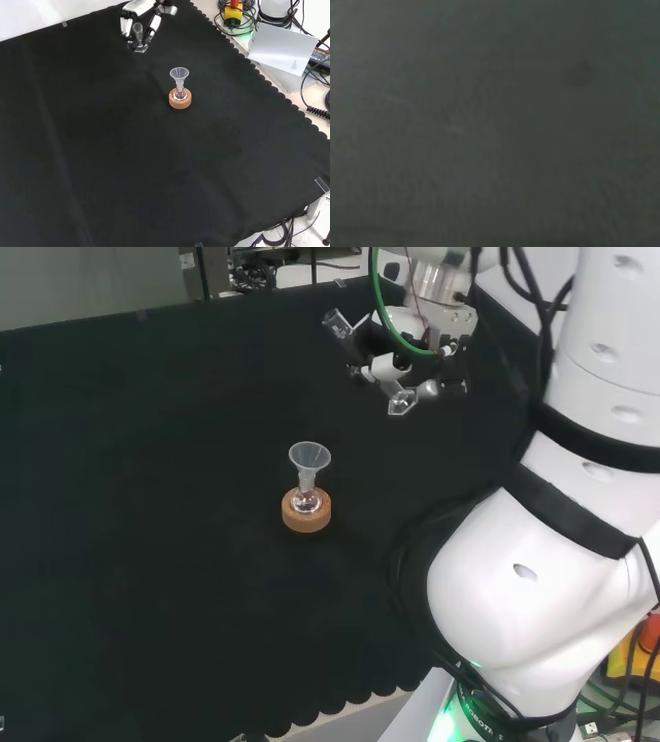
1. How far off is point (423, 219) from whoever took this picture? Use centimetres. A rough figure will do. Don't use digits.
thirty-three centimetres
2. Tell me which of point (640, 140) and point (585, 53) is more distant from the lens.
point (585, 53)
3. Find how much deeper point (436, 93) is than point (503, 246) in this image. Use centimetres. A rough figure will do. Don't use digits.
thirteen centimetres
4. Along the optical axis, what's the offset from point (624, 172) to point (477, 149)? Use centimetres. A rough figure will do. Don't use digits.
five centimetres
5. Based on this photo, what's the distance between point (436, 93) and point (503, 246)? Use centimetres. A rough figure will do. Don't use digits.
eighteen centimetres
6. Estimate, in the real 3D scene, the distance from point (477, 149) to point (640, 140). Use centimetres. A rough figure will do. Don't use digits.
eleven centimetres
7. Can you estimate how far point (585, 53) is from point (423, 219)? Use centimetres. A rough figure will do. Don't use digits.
nineteen centimetres
